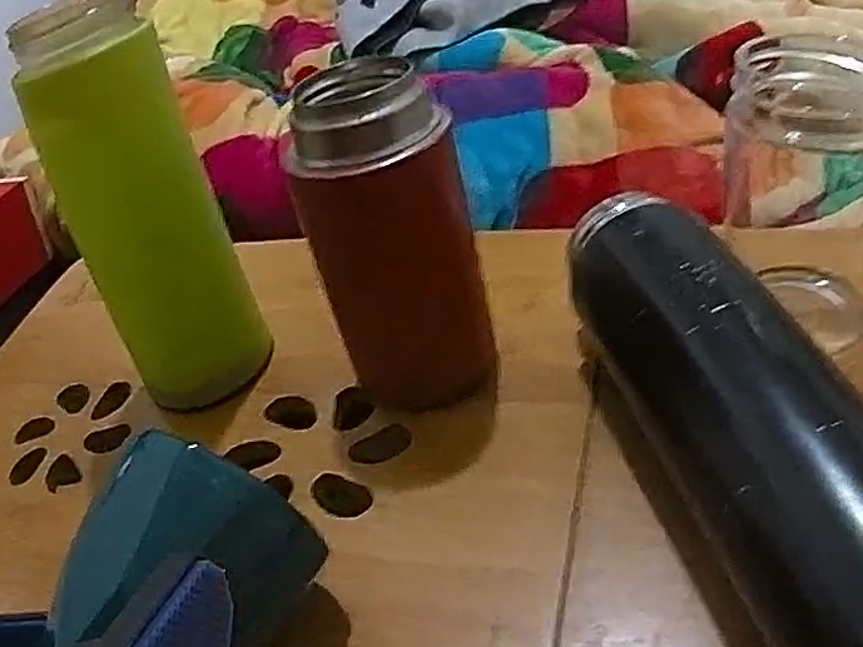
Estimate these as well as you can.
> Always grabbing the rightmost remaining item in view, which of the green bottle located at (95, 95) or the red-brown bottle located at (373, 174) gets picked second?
The green bottle.
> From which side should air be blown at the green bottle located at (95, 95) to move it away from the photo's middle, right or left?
Right.
